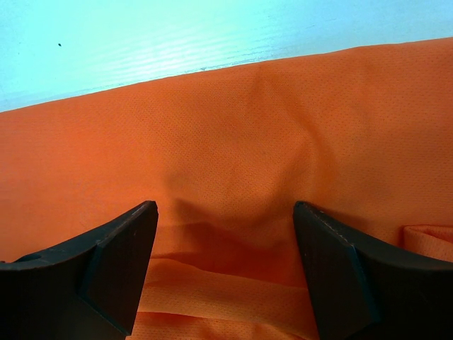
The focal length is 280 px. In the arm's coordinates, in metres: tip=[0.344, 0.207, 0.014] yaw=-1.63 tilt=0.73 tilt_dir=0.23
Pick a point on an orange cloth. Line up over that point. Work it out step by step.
Orange cloth: pixel (343, 131)
Going straight down, the gripper lands at: (224, 207)
Error right in the image ≈ 0.057 m
Error up in the image ≈ 0.040 m
Image right, in the arm's axes = (cos(yaw), sin(yaw)) = (cos(-1.63), sin(-1.63)) = (-0.059, -0.998)
Image up, in the arm's axes = (-sin(yaw), cos(yaw)) = (0.998, -0.059)
Move = error right × image right + error up × image up = 0.057 × (-0.059, -0.998) + 0.040 × (0.998, -0.059) = (0.037, -0.059) m
Target = tip + move = (0.344, 0.207) + (0.037, -0.059) = (0.381, 0.148) m
Length of the move = √(0.037² + (-0.059)²) = 0.070 m
Already lined up (within 0.02 m)? 0.070 ≥ 0.02, so no
